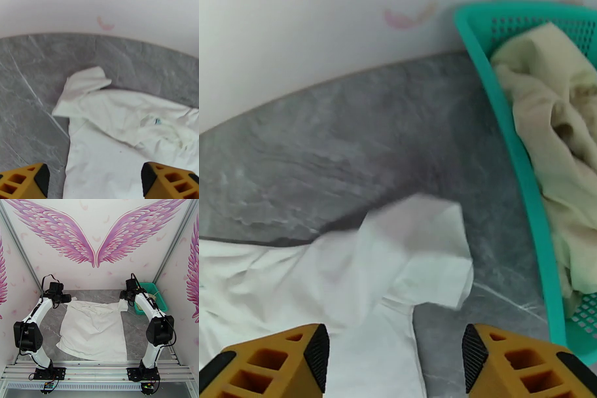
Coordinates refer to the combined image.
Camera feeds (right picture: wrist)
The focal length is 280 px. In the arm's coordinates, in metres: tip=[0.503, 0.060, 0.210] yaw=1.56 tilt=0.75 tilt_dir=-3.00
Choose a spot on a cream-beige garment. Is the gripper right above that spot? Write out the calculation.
Cream-beige garment: at (576, 163)
Spot straight below the gripper: (424, 296)
Offset right in the picture ≈ 0.110 m
Offset up in the picture ≈ 0.084 m
Picture right, in the arm's axes = (cos(yaw), sin(yaw)) = (cos(1.56), sin(1.56)) = (0.011, 1.000)
Picture up, in the arm's axes = (-sin(yaw), cos(yaw)) = (-1.000, 0.011)
Move = offset right × picture right + offset up × picture up = 0.110 × (0.011, 1.000) + 0.084 × (-1.000, 0.011) = (-0.083, 0.111) m
Target = tip + move = (0.503, 0.060) + (-0.083, 0.111) = (0.420, 0.171) m
Distance to move = √((-0.083)² + 0.111²) = 0.139 m
Lined up (within 0.02 m)? 0.139 ≥ 0.02, so no
